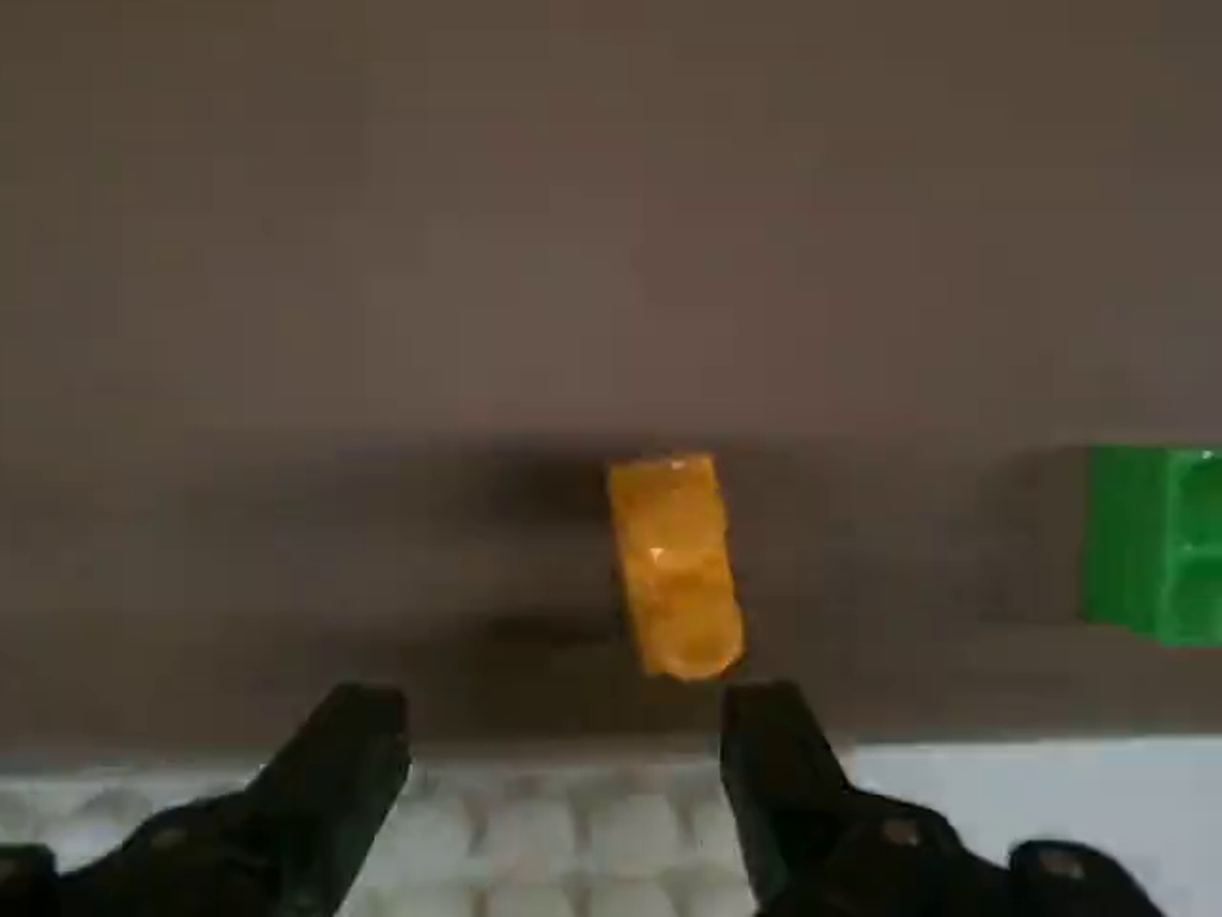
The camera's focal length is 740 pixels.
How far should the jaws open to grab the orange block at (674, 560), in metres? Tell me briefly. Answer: Around 0.033 m, I'd say.
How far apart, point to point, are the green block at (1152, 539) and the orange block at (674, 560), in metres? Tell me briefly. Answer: About 0.161 m apart.
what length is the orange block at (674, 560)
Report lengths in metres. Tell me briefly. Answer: Probably 0.065 m.
